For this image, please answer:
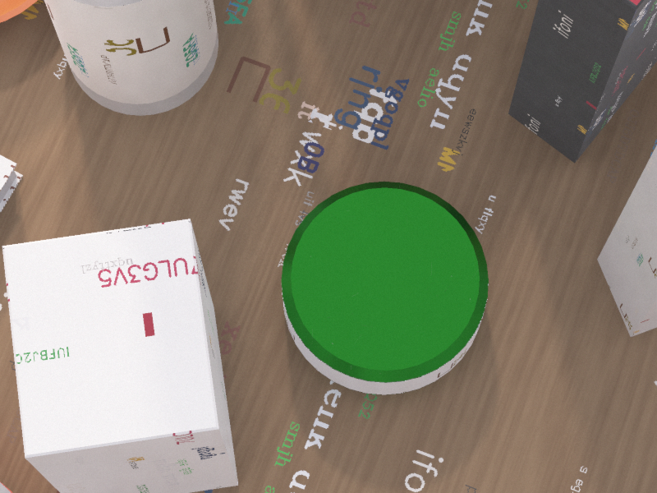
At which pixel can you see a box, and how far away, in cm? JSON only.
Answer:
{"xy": [119, 362], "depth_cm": 65.0}

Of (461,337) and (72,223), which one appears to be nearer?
(461,337)

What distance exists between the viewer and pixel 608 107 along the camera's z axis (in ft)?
2.558

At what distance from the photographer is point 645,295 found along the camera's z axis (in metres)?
0.742

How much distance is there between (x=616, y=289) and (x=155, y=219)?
19.9cm

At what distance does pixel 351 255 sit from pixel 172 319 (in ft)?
0.427

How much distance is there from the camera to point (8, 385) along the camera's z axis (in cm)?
78.7

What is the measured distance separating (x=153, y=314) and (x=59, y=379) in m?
0.040

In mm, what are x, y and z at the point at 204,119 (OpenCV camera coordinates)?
(-54, -56, 818)

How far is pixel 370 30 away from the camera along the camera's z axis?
32.64 inches

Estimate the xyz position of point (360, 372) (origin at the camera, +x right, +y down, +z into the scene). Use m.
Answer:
(0.013, 0.051, 0.754)

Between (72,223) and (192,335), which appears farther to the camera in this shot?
(72,223)

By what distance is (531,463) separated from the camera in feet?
2.551

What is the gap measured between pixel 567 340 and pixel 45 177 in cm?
23.5

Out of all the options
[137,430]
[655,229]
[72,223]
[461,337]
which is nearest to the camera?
[137,430]

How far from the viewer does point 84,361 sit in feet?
2.132

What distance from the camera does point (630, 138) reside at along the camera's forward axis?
2.675ft

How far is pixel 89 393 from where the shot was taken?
0.647 meters
